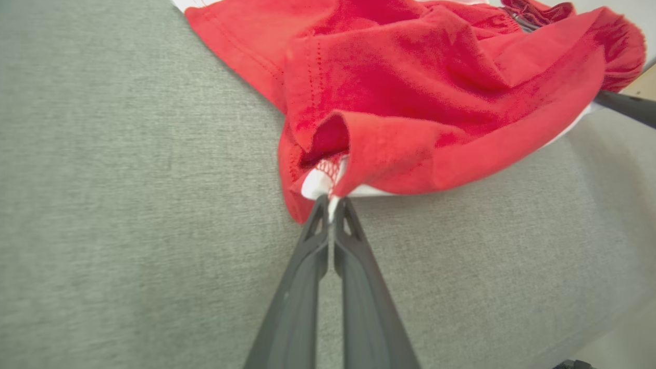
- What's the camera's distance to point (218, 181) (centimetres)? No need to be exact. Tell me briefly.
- Roughly 11 cm.
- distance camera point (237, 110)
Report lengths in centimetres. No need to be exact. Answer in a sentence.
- It's 13 cm away.
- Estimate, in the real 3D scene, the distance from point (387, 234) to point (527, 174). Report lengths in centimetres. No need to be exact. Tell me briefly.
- About 12 cm apart.
